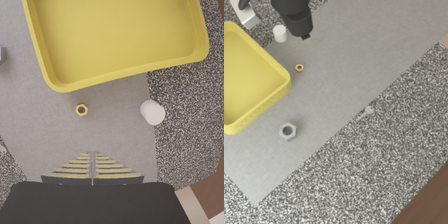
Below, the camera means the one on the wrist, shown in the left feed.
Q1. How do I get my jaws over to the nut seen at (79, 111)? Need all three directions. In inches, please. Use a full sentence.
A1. For the jaws to reach the nut seen at (79, 111), they need to travel 0.7 inches left, 0.5 inches up and 3.6 inches forward.

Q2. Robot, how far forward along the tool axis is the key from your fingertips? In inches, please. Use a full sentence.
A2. Along the gripper's pointing direction, the key lies ahead of the fingertips by 3.8 inches.

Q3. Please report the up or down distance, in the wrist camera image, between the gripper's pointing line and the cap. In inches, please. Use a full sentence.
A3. To line the gripper up with the cap in its own frame, it must move 0.8 inches up.

